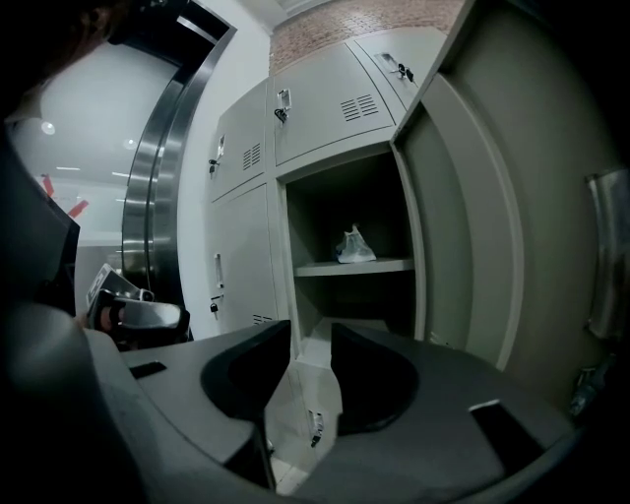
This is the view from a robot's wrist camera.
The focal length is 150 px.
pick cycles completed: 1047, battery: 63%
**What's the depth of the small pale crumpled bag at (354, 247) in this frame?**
The small pale crumpled bag at (354, 247) sits about 354 mm away.

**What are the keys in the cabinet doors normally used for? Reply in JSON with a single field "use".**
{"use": "locking and unlocking the doors"}

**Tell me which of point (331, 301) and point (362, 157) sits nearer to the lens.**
It's point (362, 157).

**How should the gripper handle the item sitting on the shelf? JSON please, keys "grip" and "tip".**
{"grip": "light pinch", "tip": "close slowly and lift it clear of the shelf before pulling back"}

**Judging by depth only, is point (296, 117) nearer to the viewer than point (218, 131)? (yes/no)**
Yes.

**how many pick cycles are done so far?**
1047 pick cycles

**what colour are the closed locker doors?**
The closed locker doors are light grey.

